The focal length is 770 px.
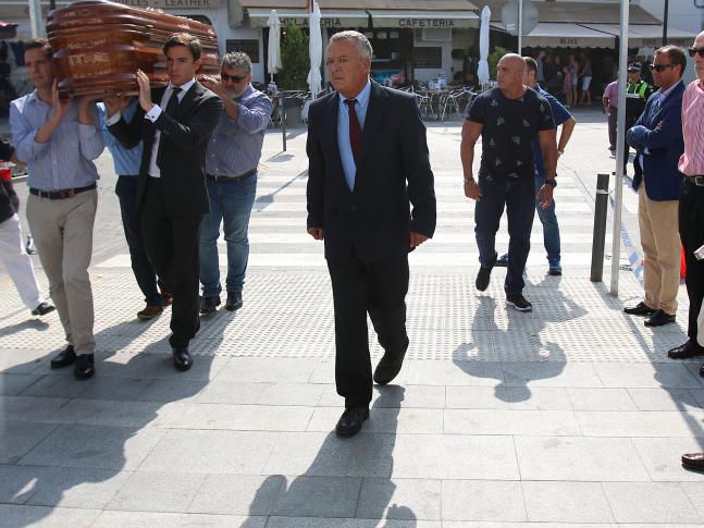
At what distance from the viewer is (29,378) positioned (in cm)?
478

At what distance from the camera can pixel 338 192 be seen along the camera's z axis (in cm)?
390

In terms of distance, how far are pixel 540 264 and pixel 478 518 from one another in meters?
4.42

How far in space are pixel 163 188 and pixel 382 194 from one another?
1553 millimetres

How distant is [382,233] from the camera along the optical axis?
3.85m

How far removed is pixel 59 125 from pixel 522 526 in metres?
3.45

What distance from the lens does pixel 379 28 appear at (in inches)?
1045

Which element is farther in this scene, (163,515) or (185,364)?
(185,364)

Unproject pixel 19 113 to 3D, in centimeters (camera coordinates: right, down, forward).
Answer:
(-202, -92, 480)

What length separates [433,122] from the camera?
21026 millimetres

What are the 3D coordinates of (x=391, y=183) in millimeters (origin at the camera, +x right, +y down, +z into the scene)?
(199, -407, 3855)

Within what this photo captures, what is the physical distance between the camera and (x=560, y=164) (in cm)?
1290

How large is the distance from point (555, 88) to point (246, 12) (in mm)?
11187

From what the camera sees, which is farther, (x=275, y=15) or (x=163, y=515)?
(x=275, y=15)

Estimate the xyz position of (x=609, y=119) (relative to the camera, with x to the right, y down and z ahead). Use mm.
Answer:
(4412, -2474, 12777)

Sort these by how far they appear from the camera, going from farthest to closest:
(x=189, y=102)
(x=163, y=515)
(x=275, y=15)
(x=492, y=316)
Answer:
(x=275, y=15) > (x=492, y=316) > (x=189, y=102) > (x=163, y=515)

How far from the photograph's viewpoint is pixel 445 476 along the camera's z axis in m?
3.46

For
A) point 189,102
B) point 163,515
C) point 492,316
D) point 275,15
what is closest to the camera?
point 163,515

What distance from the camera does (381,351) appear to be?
16.5 feet

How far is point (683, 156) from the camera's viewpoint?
4.55 meters

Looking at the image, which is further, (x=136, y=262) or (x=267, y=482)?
(x=136, y=262)

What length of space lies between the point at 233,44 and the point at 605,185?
21.8 meters

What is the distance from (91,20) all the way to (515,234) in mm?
3310
